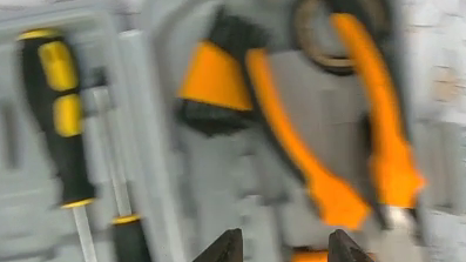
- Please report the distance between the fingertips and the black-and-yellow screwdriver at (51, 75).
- The black-and-yellow screwdriver at (51, 75) is located 14.8 centimetres from the end effector's fingertips.
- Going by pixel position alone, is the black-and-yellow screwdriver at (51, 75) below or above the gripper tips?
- The black-and-yellow screwdriver at (51, 75) appears above the gripper tips in the shot.
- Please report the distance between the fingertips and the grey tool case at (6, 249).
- The grey tool case at (6, 249) is located 18.5 centimetres from the end effector's fingertips.
